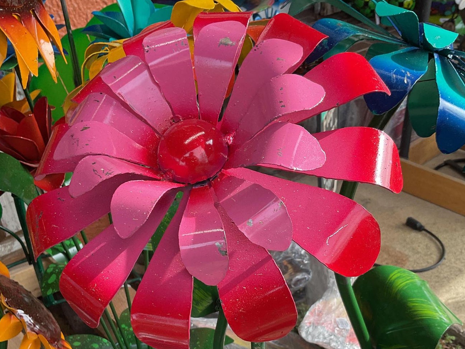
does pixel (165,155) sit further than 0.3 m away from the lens Yes.
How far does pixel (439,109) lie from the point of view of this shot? 0.714 m.
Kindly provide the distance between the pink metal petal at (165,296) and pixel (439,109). 0.295 m.
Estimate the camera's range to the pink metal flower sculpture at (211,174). 0.733 m.
